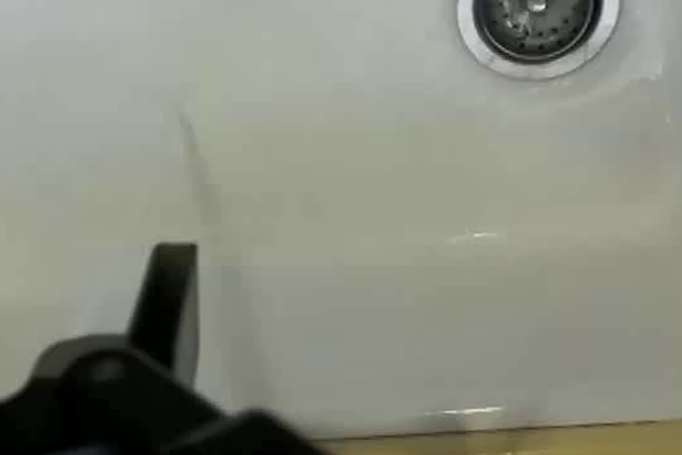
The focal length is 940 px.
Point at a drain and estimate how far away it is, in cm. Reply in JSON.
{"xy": [537, 5], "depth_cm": 65.5}
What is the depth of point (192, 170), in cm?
77.3
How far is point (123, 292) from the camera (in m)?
0.856
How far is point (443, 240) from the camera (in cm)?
76.7
